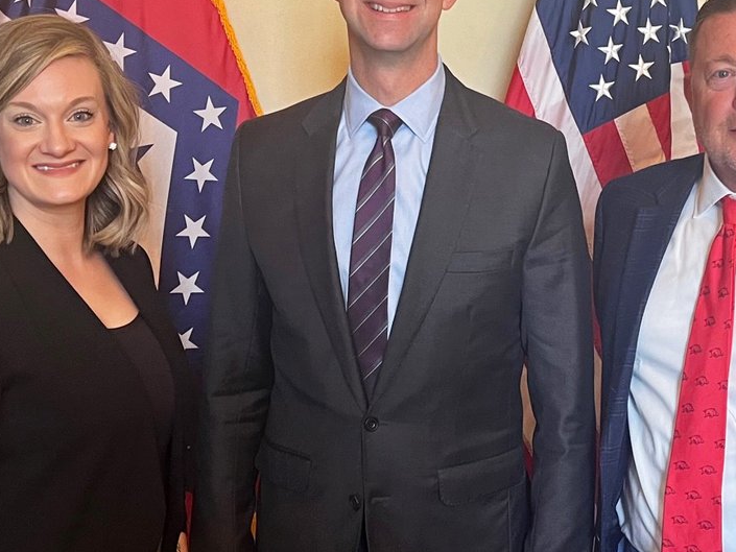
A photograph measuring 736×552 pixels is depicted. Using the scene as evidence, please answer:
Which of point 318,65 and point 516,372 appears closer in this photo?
point 516,372

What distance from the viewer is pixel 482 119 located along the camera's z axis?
164 centimetres

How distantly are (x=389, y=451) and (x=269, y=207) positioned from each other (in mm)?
469

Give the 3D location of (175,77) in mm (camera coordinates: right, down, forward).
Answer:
(-451, -468, 2331)

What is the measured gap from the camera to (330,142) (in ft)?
5.55

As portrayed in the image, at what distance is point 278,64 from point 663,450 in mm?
1469

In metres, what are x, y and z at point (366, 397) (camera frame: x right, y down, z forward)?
(0.00, 0.20, 1.58)

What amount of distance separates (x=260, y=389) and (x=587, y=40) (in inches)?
45.5

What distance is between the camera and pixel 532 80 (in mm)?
2297

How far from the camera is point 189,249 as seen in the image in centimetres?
234

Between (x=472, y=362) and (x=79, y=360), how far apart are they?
24.1 inches

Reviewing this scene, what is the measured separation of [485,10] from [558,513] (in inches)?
54.3

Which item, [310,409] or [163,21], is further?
[163,21]

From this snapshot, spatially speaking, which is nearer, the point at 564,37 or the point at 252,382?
the point at 252,382

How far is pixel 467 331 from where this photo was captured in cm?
157

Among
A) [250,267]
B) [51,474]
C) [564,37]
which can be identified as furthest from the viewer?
[564,37]

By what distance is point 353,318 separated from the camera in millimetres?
1603

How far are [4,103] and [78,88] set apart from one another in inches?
4.4

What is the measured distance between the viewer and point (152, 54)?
233cm

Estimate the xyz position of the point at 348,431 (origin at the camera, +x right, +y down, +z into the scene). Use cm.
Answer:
(-3, 26, 159)

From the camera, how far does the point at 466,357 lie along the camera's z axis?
157cm

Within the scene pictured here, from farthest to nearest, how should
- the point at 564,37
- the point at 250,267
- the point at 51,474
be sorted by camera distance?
the point at 564,37 > the point at 250,267 > the point at 51,474

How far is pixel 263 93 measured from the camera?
2.55 meters
